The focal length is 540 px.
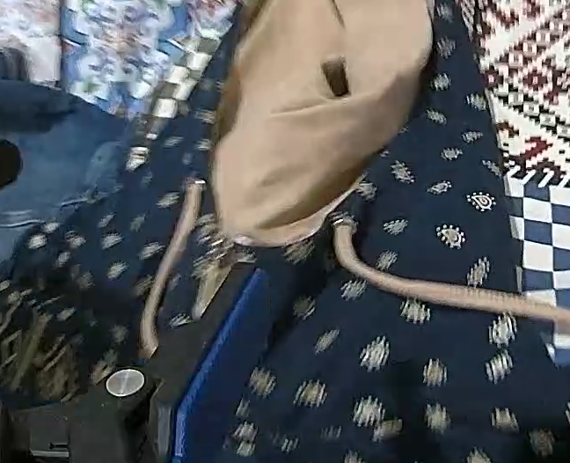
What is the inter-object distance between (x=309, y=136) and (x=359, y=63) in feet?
0.210

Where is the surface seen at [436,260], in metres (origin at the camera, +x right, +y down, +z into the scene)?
(0.057, 0.011, 0.200)

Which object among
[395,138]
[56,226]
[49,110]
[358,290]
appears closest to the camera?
[358,290]

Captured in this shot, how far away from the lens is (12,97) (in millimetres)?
418

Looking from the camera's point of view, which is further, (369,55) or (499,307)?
(369,55)

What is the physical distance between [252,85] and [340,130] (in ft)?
0.297

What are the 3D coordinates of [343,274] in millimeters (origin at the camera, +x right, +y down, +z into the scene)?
(23, 17, 213)

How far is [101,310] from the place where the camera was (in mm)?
270

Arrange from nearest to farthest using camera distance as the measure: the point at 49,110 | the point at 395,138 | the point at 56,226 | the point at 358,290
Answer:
the point at 358,290 → the point at 395,138 → the point at 56,226 → the point at 49,110

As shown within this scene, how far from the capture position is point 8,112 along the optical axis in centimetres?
42.4

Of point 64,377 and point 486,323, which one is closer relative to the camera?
point 486,323

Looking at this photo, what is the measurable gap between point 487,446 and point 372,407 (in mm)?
44

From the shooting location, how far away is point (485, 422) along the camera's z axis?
172 millimetres

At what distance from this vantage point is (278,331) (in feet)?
0.706

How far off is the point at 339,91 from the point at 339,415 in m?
0.154

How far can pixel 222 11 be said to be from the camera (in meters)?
0.410

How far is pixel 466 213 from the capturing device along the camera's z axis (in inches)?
8.20

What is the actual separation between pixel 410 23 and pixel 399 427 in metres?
0.210

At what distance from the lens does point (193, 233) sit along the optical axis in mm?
256

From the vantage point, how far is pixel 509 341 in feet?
0.568

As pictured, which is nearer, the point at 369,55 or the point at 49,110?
the point at 369,55

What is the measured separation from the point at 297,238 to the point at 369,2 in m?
0.168

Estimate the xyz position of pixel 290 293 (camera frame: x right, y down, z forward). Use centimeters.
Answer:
(0.2, 2.4, 21.2)
